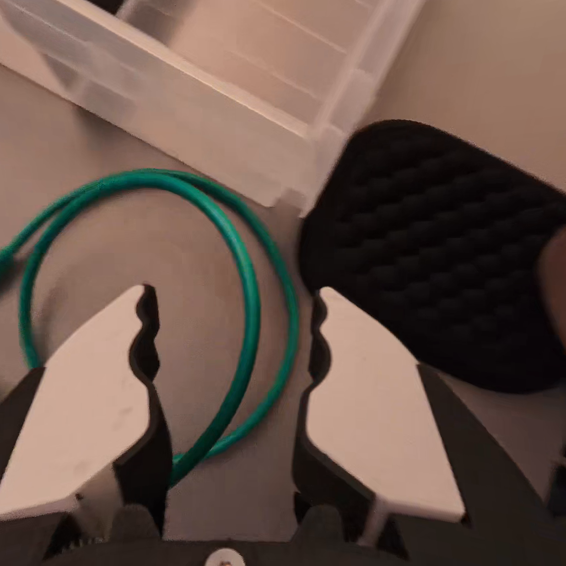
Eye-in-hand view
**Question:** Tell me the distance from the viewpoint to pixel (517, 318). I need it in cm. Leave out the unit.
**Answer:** 22.9

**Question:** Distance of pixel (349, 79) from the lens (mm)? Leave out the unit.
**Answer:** 198

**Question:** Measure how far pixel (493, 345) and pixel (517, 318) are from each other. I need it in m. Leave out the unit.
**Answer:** 0.022

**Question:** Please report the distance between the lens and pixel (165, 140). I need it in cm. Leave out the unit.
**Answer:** 19.8

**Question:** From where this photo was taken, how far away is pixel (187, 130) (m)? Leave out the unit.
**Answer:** 0.172

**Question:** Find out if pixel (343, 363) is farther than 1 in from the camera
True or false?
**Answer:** True.

